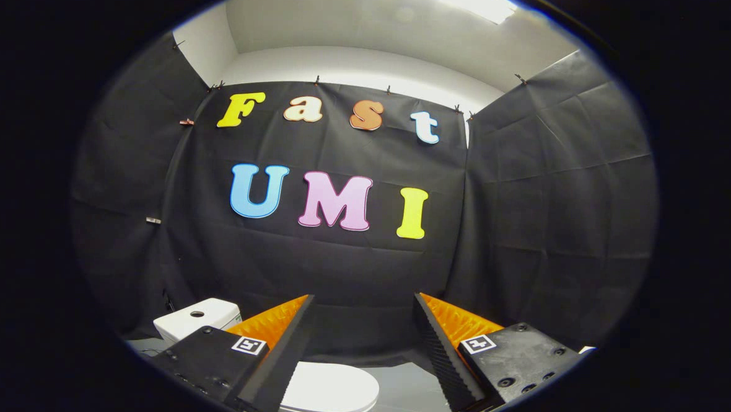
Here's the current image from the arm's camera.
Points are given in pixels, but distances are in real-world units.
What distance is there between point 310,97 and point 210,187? 35.0 in
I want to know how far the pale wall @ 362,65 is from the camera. 54.2 in
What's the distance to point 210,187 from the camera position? 35.1 in
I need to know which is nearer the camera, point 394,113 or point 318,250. Point 318,250
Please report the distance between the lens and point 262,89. 42.3 in
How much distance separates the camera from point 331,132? 43.0 in
